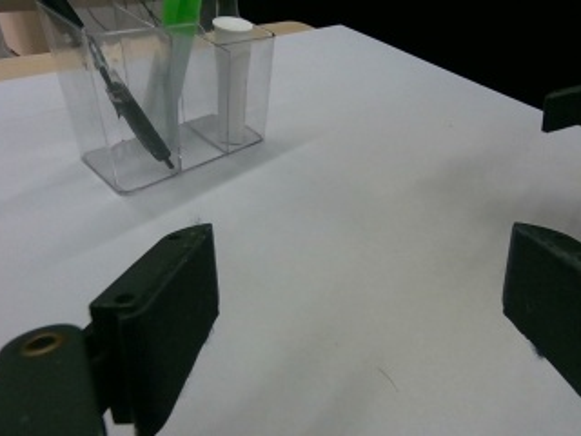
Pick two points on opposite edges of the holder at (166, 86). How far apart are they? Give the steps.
True size ≈ 13.2 cm
Edge pixels: (64, 97), (267, 97)
Size in pixels = 267 - 64 = 203 px
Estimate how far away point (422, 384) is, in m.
0.192
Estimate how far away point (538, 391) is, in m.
0.200
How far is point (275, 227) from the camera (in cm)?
25.7
